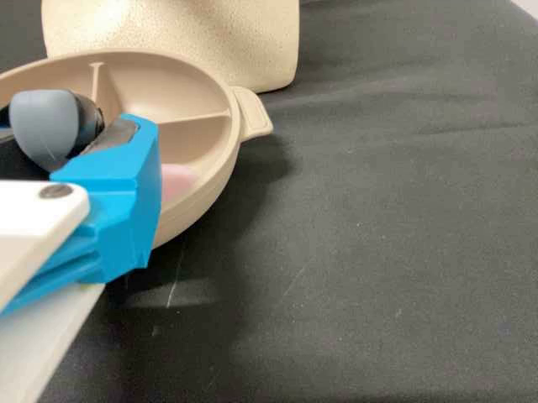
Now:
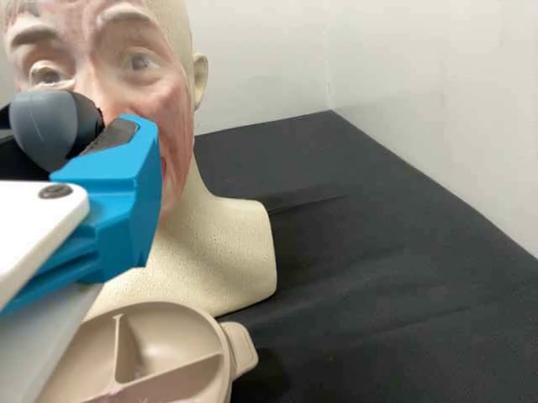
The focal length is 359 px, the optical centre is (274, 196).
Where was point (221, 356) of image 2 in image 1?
[228, 118]
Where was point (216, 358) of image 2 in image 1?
[221, 119]
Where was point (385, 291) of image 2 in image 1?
[423, 98]
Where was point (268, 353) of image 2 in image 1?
[275, 140]
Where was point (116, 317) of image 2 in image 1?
[94, 65]
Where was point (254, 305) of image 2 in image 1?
[264, 92]
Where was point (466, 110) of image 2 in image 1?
out of view
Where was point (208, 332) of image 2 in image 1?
[212, 93]
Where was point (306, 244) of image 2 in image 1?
[332, 42]
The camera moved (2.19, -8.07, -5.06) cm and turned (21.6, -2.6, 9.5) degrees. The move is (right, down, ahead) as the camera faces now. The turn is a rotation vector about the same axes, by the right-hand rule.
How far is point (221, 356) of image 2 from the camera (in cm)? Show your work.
In image 1: (228, 118)
Lens distortion: small
Without the rotation = (228, 118) rotated by (-21.6, 2.6, -9.5) degrees = (244, 262)
Shift in y = 262 − 356 = -94 px
Pixels from centre = 262 − 196 = 66 px
Depth = (focal length × move down − pixels from centre × move ahead) / shift = (359 × (-8.07) − 66 × (-5.06)) / (-94) = (-2897.13 − (-333.96)) / (-94) = -2563.17 / (-94) = 27.3 cm
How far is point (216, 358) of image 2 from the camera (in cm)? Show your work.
In image 1: (221, 119)
Lens distortion: small
Without the rotation = (221, 119) rotated by (-21.6, 2.6, -9.5) degrees = (237, 264)
Shift in y = 264 − 358 = -94 px
Pixels from centre = 264 − 196 = 68 px
Depth = (focal length × move down − pixels from centre × move ahead) / shift = (359 × (-8.07) − 68 × (-5.06)) / (-94) = (-2897.13 − (-344.08)) / (-94) = -2553.05 / (-94) = 27.2 cm
